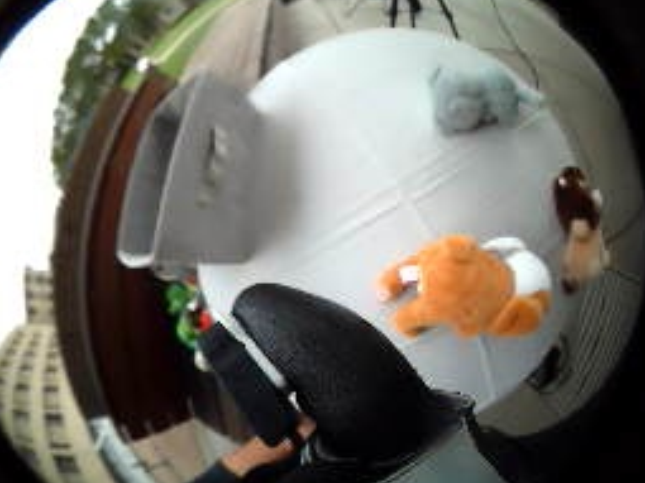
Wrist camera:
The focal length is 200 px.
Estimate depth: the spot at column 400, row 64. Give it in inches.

9.9 inches

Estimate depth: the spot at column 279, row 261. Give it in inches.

11.7 inches

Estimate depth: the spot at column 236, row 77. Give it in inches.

38.0 inches

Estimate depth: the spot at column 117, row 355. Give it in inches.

22.3 inches

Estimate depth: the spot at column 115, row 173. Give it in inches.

24.4 inches

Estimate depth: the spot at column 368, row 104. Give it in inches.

10.4 inches

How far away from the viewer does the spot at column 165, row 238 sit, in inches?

7.2 inches

